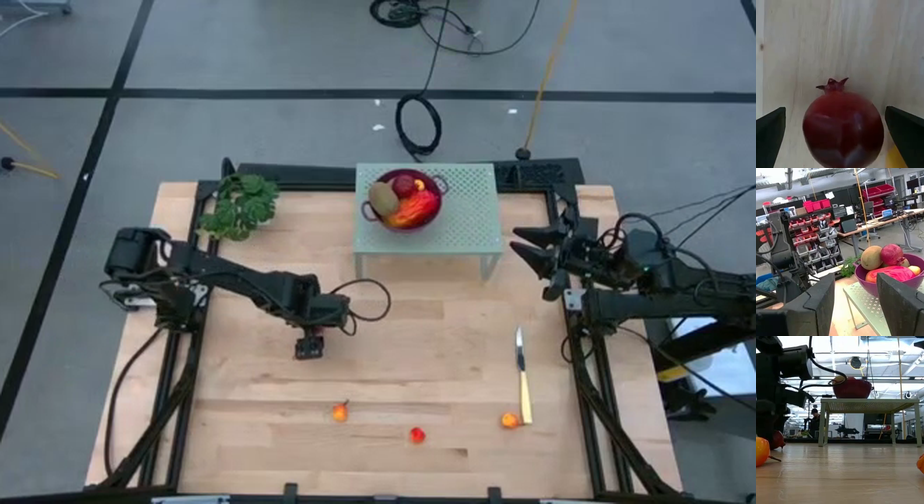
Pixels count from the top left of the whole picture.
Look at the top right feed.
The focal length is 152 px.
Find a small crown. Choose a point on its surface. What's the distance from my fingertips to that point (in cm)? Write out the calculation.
Where the fingertips would meet: at (835, 111), depth ≈ 11.0 cm
Small crown: at (832, 86), depth ≈ 10.2 cm
Ahead = object depth - fingertip depth = 10.2 - 11.0 = -0.8 cm
Right of the fingertips ≈ -0.2 cm
Down from the fingertips ≈ -1.8 cm
Straight-line distance = sqrt(ahead^2 + right^2 + down^2) = sqrt((-0.8)^2 + (-0.2)^2 + (-1.8)^2) = 2.0 cm
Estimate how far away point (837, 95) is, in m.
0.088
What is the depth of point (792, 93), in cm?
11.7
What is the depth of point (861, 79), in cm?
10.9
